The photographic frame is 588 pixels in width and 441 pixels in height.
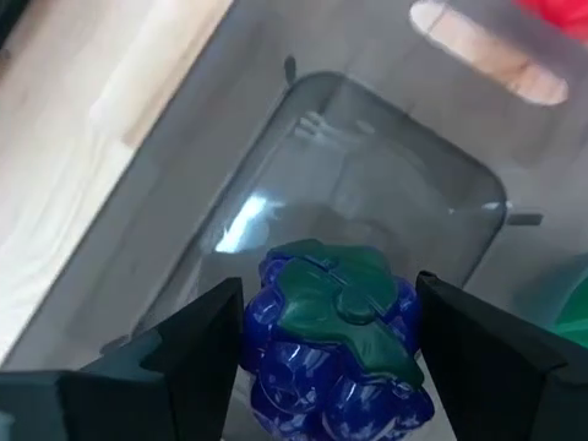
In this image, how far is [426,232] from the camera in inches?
7.37

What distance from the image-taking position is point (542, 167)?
190 mm

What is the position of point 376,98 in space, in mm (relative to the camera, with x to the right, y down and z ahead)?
(39, -58, 188)

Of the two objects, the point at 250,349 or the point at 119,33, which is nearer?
the point at 250,349

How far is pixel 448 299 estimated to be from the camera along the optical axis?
0.288ft

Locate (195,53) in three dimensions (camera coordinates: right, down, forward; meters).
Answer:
(-0.047, -0.079, 0.188)

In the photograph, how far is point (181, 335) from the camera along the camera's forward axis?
0.071 metres

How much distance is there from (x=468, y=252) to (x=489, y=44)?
10.0 cm

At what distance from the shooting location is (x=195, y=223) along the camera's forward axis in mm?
186

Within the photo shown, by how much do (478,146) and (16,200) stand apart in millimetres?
221

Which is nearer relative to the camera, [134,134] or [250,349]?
[250,349]

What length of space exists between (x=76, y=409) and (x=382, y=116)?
0.176 metres

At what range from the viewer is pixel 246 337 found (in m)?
0.089

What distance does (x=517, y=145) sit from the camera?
0.622 ft

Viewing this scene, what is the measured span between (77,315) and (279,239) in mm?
102

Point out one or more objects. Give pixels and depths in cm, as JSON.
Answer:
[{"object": "tupperware", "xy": [385, 184], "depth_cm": 18.8}]

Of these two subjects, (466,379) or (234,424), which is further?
(234,424)

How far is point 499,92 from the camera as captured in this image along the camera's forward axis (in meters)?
0.190
